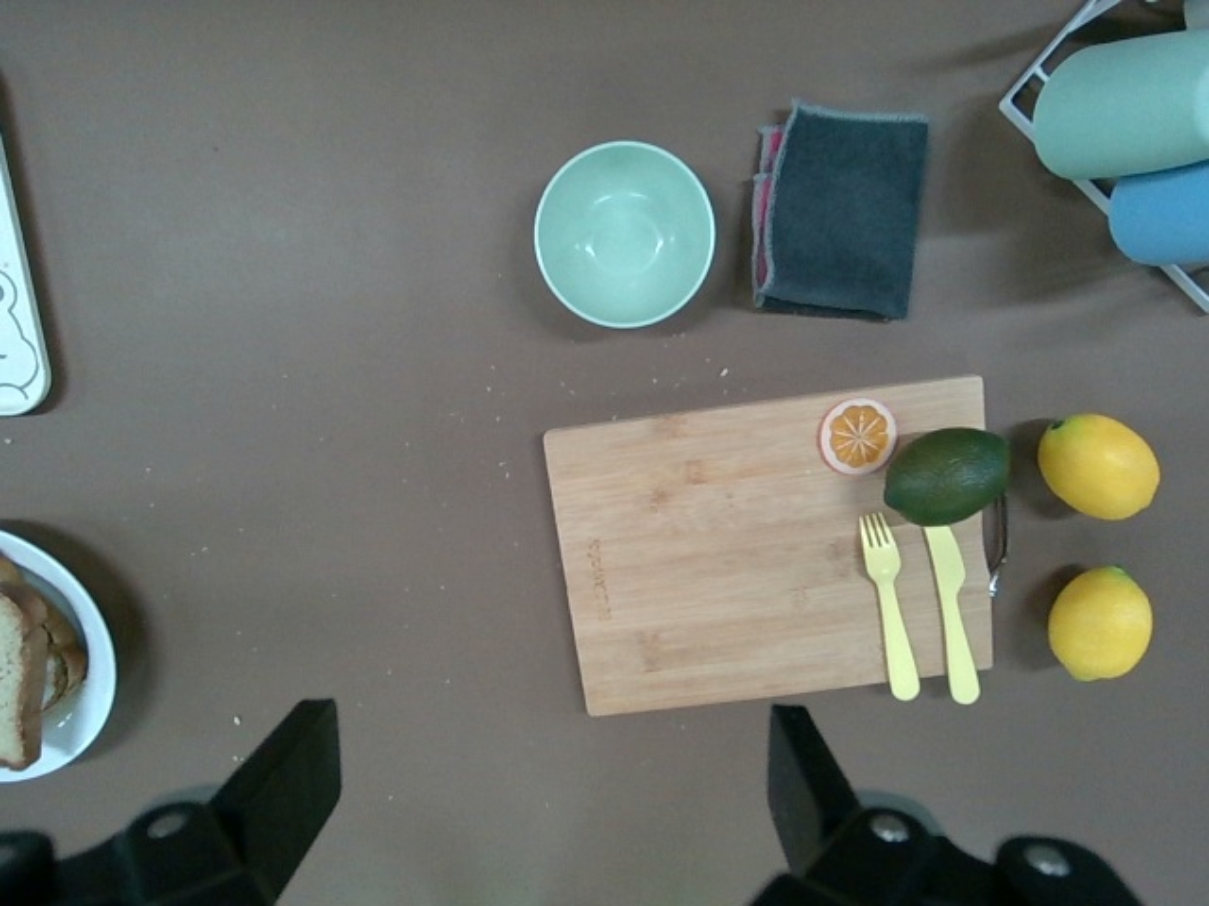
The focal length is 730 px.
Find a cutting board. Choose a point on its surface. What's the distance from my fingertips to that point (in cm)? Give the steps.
Where the fingertips would meet: at (561, 722), depth ≈ 16.4 cm
Cutting board: at (767, 536), depth ≈ 56.1 cm
Forward = object depth − fingertip depth = 56.1 − 16.4 = 39.7 cm
Right of the fingertips ≈ 13.2 cm
Down from the fingertips ≈ 0.2 cm
Distance = √(forward² + right² + down²) = √(39.7² + 13.2² + 0.2²) = 41.8 cm
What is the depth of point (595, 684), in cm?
59.1
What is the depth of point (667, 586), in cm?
57.1
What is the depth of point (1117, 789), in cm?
61.2
